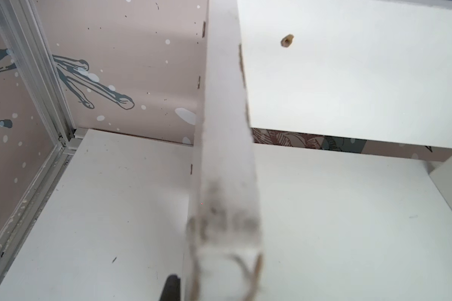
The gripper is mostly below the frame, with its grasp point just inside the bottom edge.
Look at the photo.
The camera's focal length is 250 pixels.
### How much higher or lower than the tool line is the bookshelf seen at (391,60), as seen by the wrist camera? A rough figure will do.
up by 6 centimeters

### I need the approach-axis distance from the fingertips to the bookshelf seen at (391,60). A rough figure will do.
9 centimeters

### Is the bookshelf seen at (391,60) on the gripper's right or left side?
right

